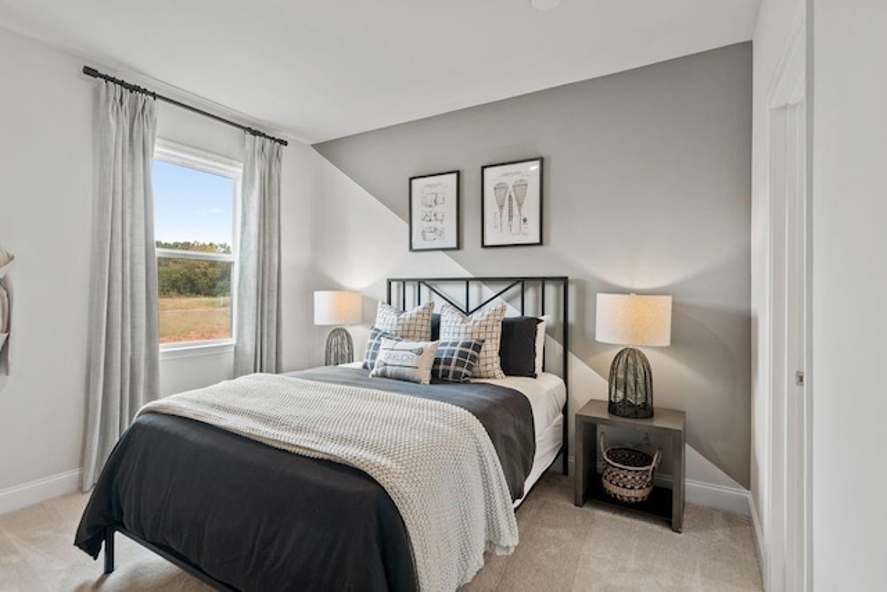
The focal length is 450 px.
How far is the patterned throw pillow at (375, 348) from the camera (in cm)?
304.7
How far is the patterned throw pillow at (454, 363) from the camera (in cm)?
273.8
